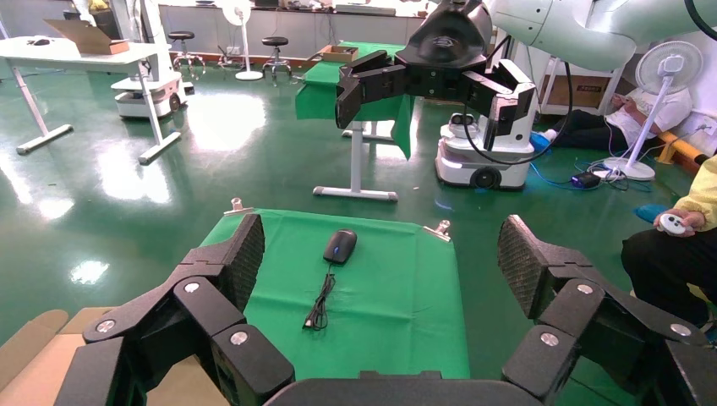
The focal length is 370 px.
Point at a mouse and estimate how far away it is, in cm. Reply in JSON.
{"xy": [340, 244], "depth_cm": 82.6}
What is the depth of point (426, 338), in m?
0.664
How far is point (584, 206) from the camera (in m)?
2.324
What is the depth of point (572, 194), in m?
2.441
